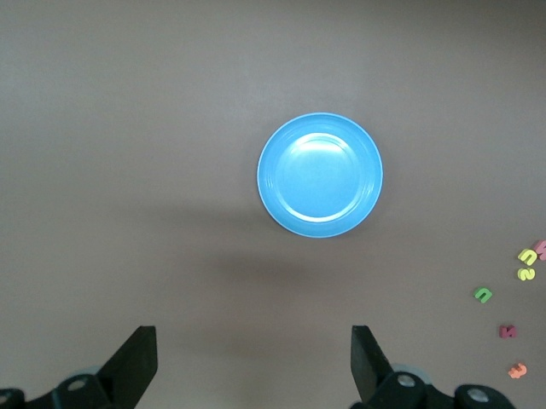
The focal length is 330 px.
Q: How far must I push the gripper forward so the fingertips line up with the blue plate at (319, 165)?
A. 12 centimeters
B. 21 centimeters
C. 38 centimeters
A: C
Q: Is the blue plate leftward or rightward of the gripper?
A. right
B. left
A: A
Q: Determine, in the wrist camera frame, whether the TCP must shift up or down to point straight at the blue plate.
A. up
B. down
A: A
